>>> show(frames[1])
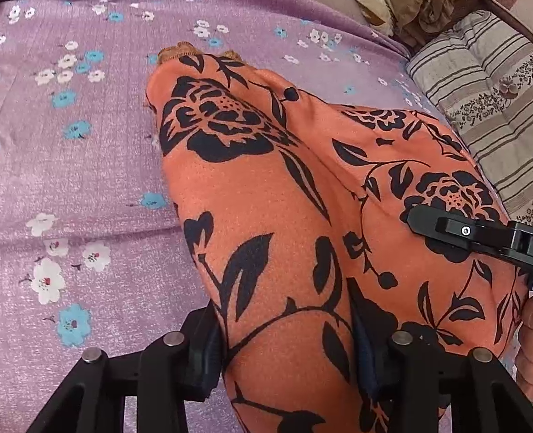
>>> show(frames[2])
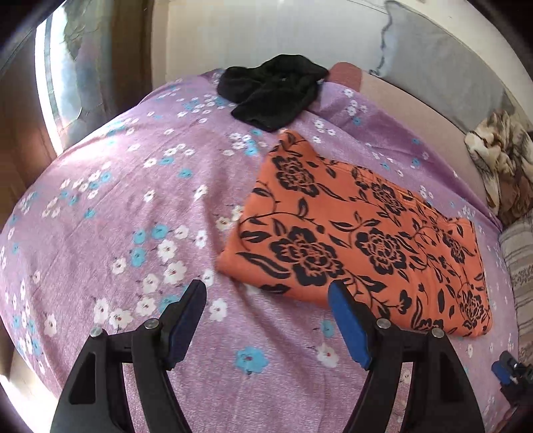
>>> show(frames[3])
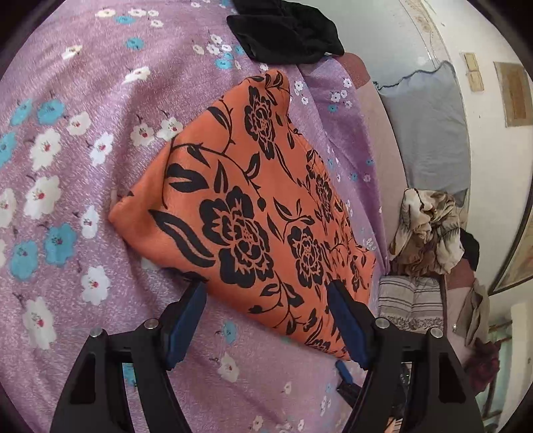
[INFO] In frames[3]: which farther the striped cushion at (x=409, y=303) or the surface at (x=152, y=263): The striped cushion at (x=409, y=303).
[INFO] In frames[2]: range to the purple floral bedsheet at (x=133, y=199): 9.1 inches.
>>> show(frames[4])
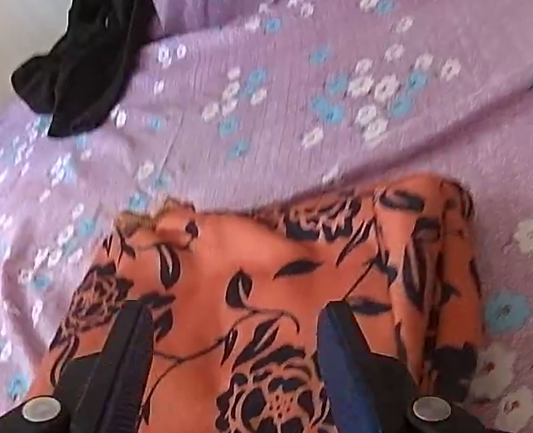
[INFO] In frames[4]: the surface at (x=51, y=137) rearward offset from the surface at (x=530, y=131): 16.8 inches.
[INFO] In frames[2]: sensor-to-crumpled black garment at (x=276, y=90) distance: 15.8 inches.
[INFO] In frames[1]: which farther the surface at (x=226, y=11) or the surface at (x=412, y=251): The surface at (x=226, y=11).
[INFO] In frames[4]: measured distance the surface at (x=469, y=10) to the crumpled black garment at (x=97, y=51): 21.0 inches.
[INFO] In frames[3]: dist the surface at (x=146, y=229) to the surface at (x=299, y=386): 10.0 inches.
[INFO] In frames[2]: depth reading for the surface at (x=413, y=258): 8.5 inches.
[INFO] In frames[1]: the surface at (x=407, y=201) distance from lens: 6.6 inches.
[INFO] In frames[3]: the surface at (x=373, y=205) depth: 21.9 inches.
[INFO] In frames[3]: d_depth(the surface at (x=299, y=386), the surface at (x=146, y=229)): 4.4 inches.
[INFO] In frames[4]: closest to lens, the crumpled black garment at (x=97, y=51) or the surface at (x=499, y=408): The surface at (x=499, y=408).
